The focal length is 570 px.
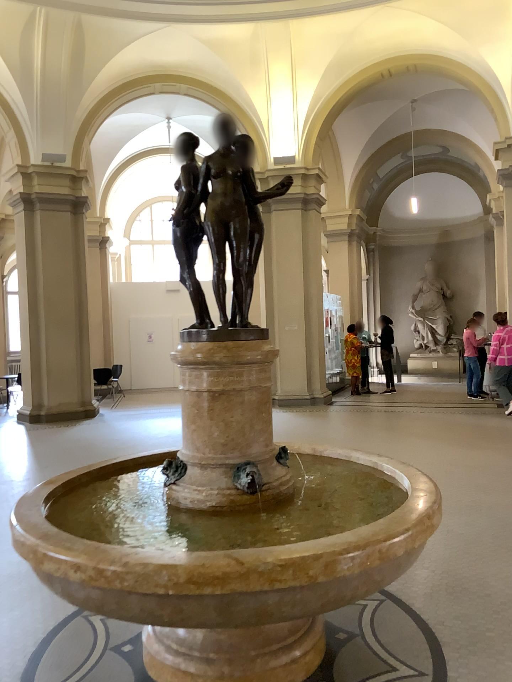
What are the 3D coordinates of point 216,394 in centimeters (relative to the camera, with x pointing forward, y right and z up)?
(257, -19, -25)

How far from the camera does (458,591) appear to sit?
323 centimetres

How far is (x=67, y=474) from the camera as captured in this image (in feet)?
9.86

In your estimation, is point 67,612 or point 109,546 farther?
point 67,612

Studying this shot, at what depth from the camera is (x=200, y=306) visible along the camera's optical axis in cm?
267

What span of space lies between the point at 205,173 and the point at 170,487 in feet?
4.79

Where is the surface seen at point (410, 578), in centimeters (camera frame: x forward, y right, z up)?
(337, 91, -142)

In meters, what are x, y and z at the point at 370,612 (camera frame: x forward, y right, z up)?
(2.93, 0.59, -1.42)

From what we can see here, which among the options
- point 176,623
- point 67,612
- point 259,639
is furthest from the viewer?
point 67,612

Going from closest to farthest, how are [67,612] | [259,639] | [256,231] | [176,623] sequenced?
[176,623]
[259,639]
[256,231]
[67,612]

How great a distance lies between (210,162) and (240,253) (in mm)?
436

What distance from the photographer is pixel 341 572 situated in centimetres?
193

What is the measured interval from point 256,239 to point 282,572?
155 cm

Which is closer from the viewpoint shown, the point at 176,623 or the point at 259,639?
the point at 176,623

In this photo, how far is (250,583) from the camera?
184 centimetres

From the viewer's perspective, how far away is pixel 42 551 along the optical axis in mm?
2061

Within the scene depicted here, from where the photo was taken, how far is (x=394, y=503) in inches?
91.3

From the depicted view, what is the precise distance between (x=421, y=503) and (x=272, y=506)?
2.19 ft

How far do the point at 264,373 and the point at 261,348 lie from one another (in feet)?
0.39

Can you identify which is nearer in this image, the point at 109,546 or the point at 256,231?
the point at 109,546

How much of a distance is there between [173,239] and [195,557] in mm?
1437

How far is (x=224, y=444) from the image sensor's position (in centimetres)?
258

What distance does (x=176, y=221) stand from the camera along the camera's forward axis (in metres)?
2.68
